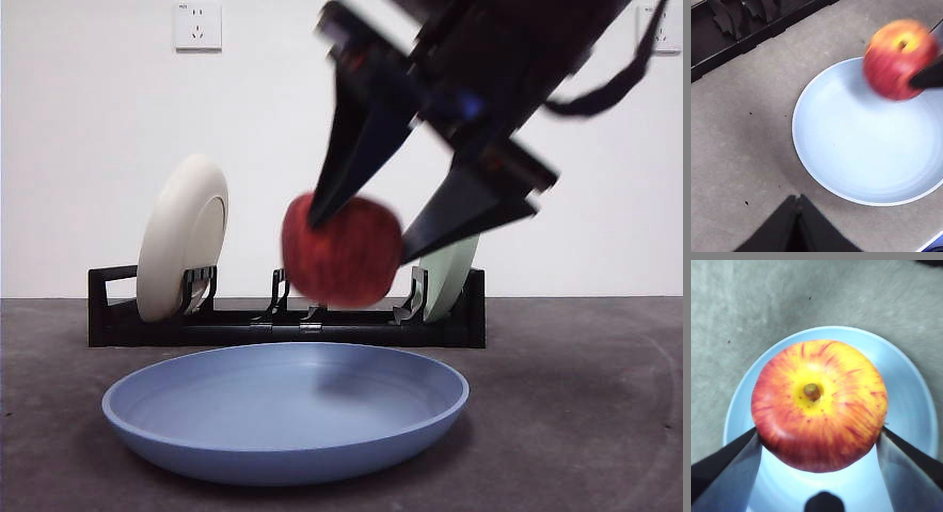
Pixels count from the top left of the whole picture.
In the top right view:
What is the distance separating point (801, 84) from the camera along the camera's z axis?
48.2 centimetres

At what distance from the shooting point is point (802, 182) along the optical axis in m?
0.418

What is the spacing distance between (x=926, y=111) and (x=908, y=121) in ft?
0.084

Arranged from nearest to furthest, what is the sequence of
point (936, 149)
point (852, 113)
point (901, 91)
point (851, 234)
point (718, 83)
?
point (901, 91)
point (851, 234)
point (936, 149)
point (852, 113)
point (718, 83)

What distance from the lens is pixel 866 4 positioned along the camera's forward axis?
0.541 meters

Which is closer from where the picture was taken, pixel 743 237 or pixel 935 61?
pixel 935 61

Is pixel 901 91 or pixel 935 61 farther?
pixel 901 91

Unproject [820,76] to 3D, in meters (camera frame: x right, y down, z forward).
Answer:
(0.004, -0.065, 0.462)

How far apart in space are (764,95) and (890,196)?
8.38 inches

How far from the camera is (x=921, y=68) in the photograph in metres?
0.342

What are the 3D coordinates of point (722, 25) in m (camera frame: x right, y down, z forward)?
(-0.140, -0.149, 0.517)

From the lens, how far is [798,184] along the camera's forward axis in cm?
41.7

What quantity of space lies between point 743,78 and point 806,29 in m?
0.122

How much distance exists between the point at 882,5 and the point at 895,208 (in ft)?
1.011

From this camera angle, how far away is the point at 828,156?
1.392 ft

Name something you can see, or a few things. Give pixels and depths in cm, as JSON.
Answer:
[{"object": "rack", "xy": [730, 15], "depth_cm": 51.1}, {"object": "apple", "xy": [898, 58], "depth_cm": 34.6}, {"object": "plate", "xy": [877, 143], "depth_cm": 42.9}]

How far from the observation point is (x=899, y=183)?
0.404 meters

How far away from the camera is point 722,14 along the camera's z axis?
521mm
